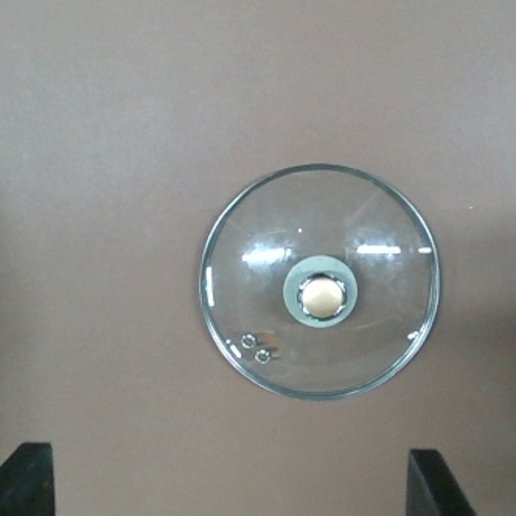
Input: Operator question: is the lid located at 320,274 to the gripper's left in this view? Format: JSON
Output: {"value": false}
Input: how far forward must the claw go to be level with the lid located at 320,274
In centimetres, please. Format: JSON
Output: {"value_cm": 39.8}
